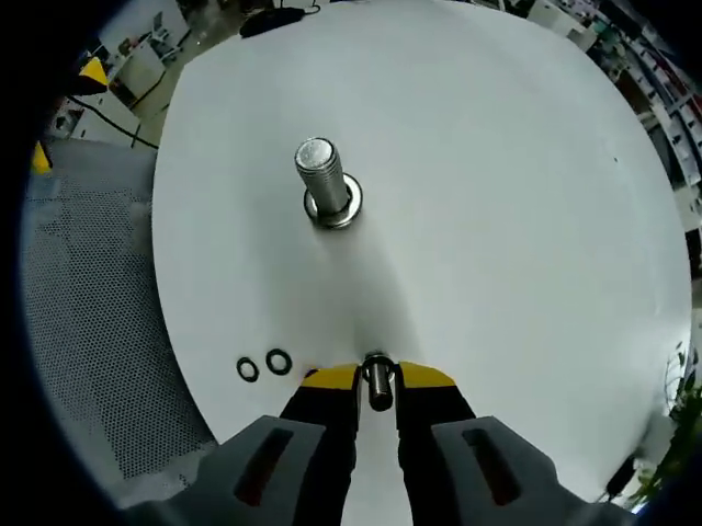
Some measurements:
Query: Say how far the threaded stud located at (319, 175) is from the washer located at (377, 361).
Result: They're about 3.8 inches apart.
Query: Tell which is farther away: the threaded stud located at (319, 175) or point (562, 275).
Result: Point (562, 275).
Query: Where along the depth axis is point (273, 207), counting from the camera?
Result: Point (273, 207) sits about 5.9 inches away.
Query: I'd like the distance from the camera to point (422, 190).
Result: 6.0 inches from the camera.
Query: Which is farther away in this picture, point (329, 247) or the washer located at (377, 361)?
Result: The farther one is point (329, 247).
